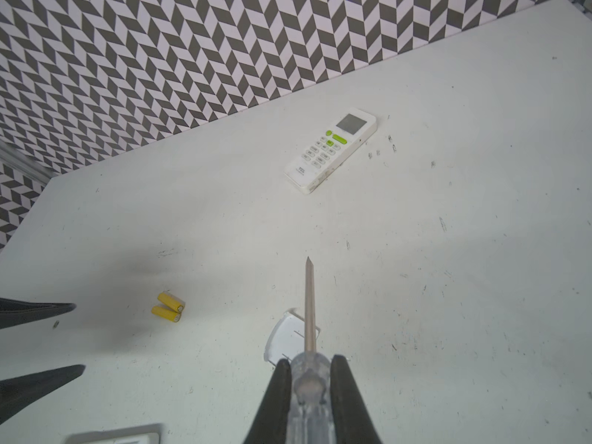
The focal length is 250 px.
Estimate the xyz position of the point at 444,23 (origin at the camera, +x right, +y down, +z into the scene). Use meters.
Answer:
(0.235, -0.294, 0.398)

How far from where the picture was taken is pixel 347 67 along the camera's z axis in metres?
0.454

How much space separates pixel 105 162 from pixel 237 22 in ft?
1.565

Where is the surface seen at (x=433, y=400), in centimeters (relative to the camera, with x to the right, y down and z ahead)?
(10.6, 12.9, 18.1)

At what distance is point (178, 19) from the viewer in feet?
1.379

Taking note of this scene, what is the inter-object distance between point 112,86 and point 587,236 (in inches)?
28.78

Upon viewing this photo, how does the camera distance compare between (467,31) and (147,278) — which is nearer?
(147,278)

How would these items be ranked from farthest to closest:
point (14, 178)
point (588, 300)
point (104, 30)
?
1. point (14, 178)
2. point (104, 30)
3. point (588, 300)

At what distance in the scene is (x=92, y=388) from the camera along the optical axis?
30.0 centimetres

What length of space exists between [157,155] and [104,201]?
142mm

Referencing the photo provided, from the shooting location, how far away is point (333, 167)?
13.34 inches

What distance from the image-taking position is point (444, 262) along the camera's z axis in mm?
230

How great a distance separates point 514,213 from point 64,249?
0.709m

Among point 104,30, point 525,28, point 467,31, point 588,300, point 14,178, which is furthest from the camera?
point 14,178

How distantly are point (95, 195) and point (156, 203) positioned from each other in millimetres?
222

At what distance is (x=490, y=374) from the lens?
177 millimetres

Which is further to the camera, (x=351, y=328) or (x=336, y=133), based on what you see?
(x=336, y=133)

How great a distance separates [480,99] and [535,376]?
298 millimetres

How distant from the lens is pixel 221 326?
0.917 feet

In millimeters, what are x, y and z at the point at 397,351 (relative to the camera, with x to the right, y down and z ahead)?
(87, 105, 206)

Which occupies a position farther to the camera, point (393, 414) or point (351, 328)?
point (351, 328)

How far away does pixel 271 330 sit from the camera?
256 millimetres

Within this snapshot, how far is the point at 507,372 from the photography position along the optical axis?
0.570ft
